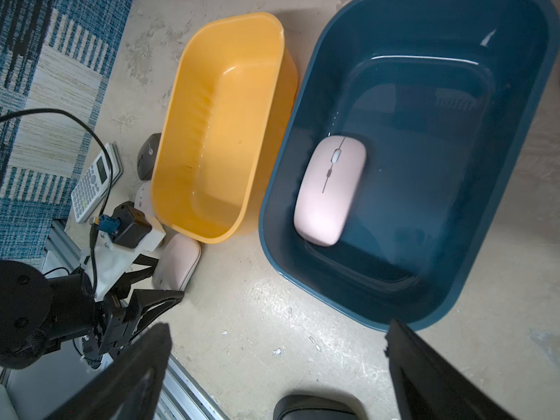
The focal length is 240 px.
(1) How much farther away does the yellow rectangular plastic bin located at (222,120) sit than the dark blue rectangular plastic bin located at (454,181)? Answer in mm. Answer in a sentence.
Solution: That's about 138 millimetres.
(2) How much farther away does the spot at (336,374) sit than the spot at (496,358)? Answer in mm. Answer in a sentence.
Solution: That's about 55 millimetres.
(3) How much farther away does the spot at (404,48) sit than the spot at (519,185)? Answer in mm. Answer in a sentence.
Solution: That's about 37 millimetres.
(4) Can you tell me whether the spot at (5,99) or the spot at (484,64) is closer to the camera? Answer in a sentence.
Solution: The spot at (484,64) is in front.
(5) Estimate depth: the spot at (468,312). Answer in mm. Answer in a sentence.
Solution: It's roughly 203 millimetres from the lens.
(6) Say how far the yellow rectangular plastic bin located at (222,120) is from the spot at (519,185). Answer in mm. Tell me briefly.
Solution: approx 341 millimetres
(7) What distance is there between the spot at (336,374) and the dark blue rectangular plastic bin located at (454,181)? Answer in mm. Tell me briefly.
Solution: Best guess: 211 millimetres.
